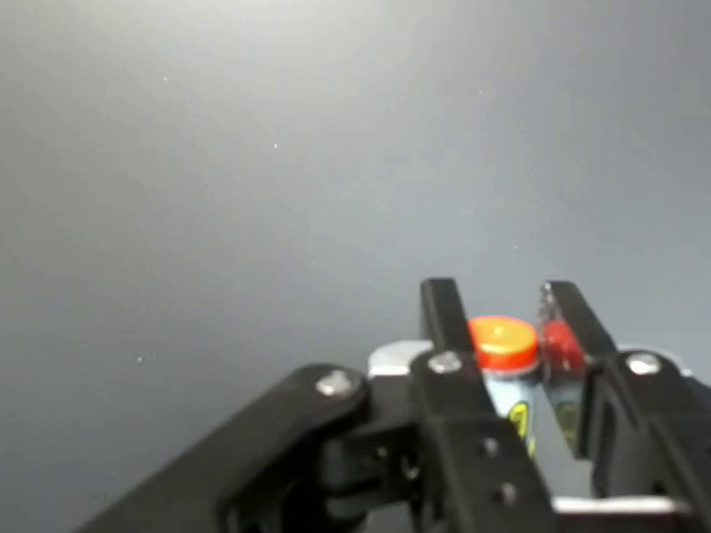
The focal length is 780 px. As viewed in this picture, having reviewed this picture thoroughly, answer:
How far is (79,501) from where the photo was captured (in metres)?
0.407

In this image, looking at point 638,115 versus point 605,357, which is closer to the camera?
point 605,357

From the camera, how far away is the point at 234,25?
0.417 meters

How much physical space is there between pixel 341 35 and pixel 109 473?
260 mm

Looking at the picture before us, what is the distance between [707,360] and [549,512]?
0.331m

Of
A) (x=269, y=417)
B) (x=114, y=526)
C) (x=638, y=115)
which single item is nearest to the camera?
(x=114, y=526)

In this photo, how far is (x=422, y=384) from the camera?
0.400 feet

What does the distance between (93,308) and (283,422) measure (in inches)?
12.98

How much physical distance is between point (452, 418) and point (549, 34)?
13.26 inches

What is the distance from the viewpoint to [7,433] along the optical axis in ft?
1.356

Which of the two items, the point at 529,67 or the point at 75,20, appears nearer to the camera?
the point at 529,67

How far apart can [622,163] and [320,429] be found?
1.060 ft

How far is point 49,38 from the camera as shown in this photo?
42.7 cm

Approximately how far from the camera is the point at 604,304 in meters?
0.387

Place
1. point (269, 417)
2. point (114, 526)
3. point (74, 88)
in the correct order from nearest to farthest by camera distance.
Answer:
point (114, 526) → point (269, 417) → point (74, 88)

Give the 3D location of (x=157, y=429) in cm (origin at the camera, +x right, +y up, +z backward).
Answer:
(-10.3, -8.5, -40.6)

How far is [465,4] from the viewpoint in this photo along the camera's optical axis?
1.327 ft

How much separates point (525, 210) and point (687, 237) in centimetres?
8.1

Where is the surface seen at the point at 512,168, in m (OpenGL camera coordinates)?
(0.081, 0.050, -0.397)

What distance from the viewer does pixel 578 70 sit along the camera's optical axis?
0.396 metres

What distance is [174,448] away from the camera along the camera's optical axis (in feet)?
1.325

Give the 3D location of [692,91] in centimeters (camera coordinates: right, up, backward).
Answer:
(17.1, 8.9, -39.0)

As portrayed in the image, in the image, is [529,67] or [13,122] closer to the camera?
[529,67]
